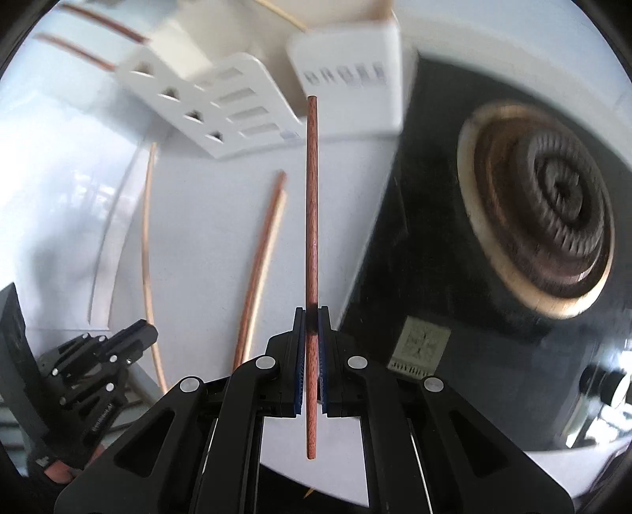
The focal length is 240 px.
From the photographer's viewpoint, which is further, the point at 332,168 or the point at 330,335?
the point at 332,168

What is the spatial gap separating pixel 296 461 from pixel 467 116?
0.343m

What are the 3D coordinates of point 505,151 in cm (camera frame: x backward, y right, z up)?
(-14.1, 15.7, 8.9)

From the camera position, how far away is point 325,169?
0.655 ft

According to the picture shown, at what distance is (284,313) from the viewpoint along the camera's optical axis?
0.608ft

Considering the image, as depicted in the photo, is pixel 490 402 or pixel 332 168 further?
pixel 332 168

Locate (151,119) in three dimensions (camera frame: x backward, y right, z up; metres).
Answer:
(-0.251, -0.248, 0.206)

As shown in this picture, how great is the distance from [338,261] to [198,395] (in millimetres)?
140

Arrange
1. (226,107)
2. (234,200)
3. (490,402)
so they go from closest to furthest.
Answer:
(490,402)
(226,107)
(234,200)

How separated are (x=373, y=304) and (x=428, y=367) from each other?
6.1 centimetres

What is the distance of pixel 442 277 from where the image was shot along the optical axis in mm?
151

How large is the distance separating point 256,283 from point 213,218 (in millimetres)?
90

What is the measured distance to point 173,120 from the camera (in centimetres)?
16.3

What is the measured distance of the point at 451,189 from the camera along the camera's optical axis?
15.8 centimetres

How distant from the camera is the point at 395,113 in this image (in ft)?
0.516

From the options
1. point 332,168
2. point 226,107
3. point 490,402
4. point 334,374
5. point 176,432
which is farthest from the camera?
point 332,168

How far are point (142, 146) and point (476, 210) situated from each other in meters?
0.411

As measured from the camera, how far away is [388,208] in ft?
0.569

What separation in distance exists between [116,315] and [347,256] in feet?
1.121

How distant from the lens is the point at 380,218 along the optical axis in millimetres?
175

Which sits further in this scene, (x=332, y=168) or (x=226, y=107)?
(x=332, y=168)

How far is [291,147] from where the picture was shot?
8.49 inches

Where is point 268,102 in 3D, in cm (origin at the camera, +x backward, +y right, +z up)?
(-15.6, -3.8, 12.0)
